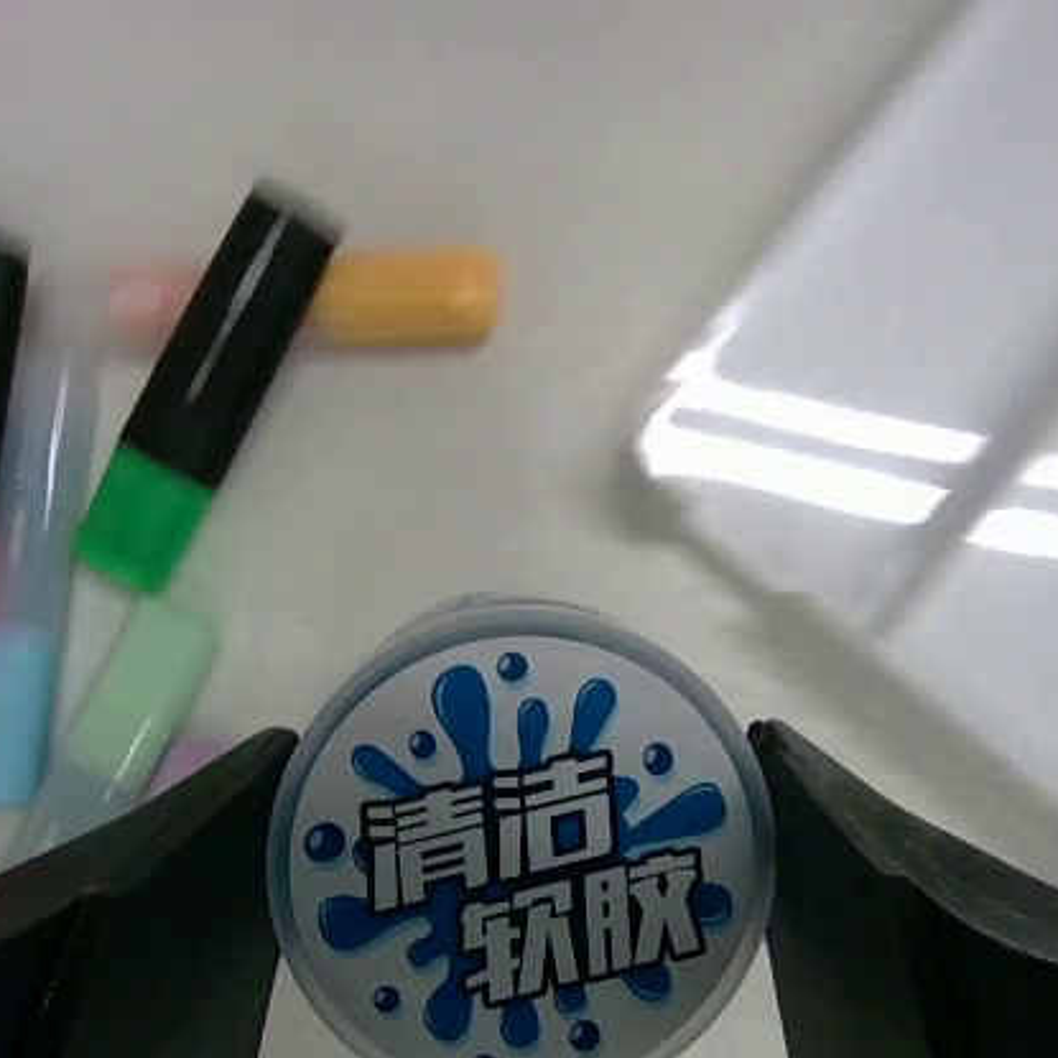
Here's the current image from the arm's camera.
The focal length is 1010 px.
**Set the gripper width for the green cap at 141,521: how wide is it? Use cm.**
Best guess: 2.6 centimetres.

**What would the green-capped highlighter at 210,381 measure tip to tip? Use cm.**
It measures roughly 10.2 centimetres.

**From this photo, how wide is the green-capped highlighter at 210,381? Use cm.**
About 2.6 centimetres.

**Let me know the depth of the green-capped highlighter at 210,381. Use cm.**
Somewhere near 24.3 centimetres.

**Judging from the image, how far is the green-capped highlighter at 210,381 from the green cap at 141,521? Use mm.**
39 millimetres

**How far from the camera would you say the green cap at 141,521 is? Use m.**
Maybe 0.249 metres.

